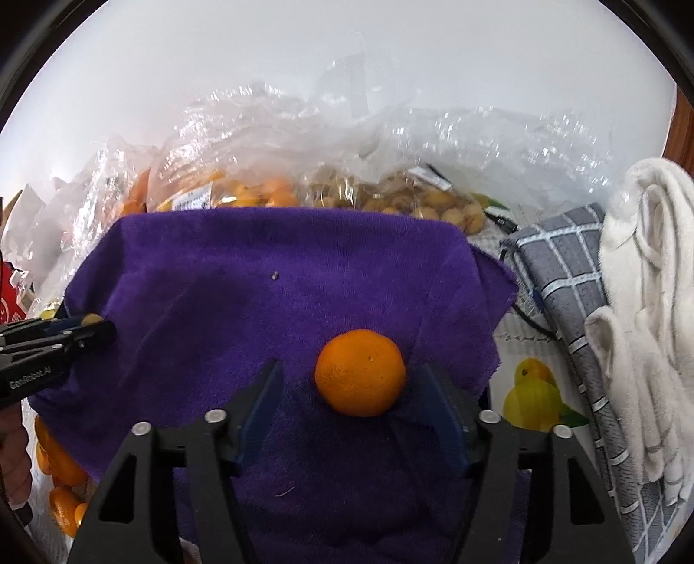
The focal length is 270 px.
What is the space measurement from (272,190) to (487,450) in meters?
0.239

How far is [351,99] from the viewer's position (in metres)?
0.174

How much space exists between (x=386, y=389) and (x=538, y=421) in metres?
0.107

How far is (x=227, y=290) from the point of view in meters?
0.176

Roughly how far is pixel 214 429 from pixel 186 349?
10.6cm

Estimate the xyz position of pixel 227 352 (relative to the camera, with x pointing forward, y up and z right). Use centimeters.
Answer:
(14.7, -3.4, -7.5)

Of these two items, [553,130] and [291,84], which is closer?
[553,130]

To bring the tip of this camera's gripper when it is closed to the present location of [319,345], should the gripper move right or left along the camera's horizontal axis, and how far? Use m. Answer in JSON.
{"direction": "left", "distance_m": 0.020}

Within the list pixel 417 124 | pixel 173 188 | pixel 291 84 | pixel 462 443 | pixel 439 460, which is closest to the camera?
pixel 462 443

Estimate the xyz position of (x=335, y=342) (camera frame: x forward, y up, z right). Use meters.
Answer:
(0.119, -0.021, -0.008)

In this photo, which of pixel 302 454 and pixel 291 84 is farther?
pixel 291 84

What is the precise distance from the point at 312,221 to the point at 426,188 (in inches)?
3.87

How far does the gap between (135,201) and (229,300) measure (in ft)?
0.645

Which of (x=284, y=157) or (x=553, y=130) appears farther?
(x=284, y=157)

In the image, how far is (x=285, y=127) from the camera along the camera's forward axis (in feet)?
0.650

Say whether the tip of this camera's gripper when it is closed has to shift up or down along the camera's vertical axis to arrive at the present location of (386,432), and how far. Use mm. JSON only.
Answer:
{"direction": "down", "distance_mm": 32}

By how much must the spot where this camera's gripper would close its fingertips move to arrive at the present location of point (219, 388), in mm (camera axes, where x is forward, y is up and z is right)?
(4, -17, -77)

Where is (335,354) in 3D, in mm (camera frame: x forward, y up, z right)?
(114, -26, -7)

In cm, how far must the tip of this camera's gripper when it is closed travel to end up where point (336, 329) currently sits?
3.6

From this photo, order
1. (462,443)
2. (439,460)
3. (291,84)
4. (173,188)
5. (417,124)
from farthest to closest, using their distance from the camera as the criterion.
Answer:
1. (173,188)
2. (291,84)
3. (417,124)
4. (439,460)
5. (462,443)

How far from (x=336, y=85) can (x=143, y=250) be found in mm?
227

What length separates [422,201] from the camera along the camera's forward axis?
20.5 centimetres

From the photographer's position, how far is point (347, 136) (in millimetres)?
193

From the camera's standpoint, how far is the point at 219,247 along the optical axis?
19.6 cm

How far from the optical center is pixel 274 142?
0.671 ft

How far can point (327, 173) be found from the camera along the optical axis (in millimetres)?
207

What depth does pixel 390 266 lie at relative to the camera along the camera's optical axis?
0.592ft
